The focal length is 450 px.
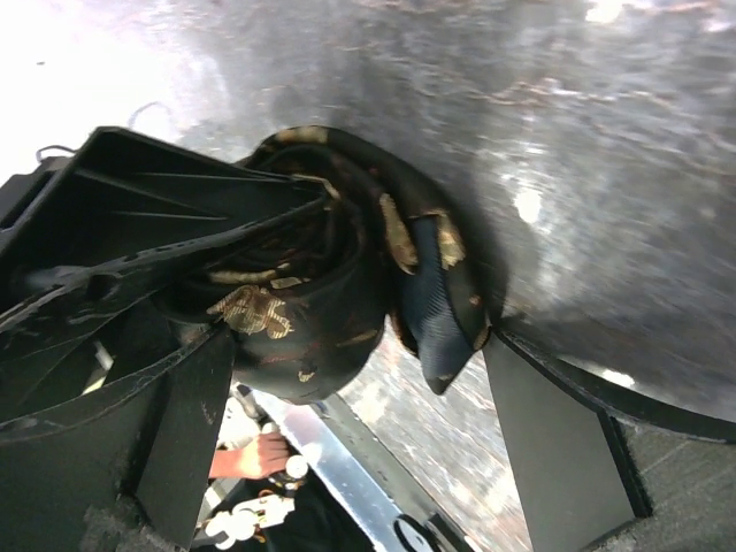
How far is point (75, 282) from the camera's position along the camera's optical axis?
11.6 centimetres

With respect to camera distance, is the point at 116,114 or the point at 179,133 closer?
the point at 179,133

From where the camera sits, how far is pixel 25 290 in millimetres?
118

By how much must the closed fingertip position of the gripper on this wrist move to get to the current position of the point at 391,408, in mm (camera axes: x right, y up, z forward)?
(18, -63, 137)

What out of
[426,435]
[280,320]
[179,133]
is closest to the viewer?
[280,320]

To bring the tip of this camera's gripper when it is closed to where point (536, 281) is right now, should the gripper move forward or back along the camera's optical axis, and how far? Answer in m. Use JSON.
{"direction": "back", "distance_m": 0.027}

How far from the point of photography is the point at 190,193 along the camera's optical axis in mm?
149

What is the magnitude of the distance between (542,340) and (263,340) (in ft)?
0.275

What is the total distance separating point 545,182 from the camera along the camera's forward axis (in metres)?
0.102

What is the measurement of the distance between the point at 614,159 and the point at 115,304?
12.9 cm

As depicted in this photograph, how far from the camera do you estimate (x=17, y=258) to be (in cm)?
12.4

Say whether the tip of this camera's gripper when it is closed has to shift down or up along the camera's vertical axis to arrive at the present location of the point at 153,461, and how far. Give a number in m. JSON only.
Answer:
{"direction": "down", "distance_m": 0.018}

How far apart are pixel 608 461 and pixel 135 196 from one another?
14.6 centimetres

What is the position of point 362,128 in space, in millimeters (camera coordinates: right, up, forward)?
(-1, 47, 143)

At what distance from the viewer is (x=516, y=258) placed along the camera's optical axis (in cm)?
12.3

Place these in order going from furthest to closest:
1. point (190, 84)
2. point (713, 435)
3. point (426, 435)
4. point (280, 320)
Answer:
point (426, 435) → point (190, 84) → point (280, 320) → point (713, 435)

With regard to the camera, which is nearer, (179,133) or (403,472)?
(179,133)

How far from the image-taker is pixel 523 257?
121 millimetres

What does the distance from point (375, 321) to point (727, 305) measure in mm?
91

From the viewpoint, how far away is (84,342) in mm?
132

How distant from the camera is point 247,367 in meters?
0.145

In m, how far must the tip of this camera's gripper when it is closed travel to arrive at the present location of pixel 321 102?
0.081

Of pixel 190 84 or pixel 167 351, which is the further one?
pixel 190 84

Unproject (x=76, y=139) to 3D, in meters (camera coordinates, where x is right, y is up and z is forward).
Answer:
(-0.474, 0.225, 0.728)

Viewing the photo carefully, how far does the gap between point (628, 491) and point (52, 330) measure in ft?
0.436

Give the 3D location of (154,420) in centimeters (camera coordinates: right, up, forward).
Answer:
(-4.4, -3.0, 9.3)

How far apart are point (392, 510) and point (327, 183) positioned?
40.6 cm
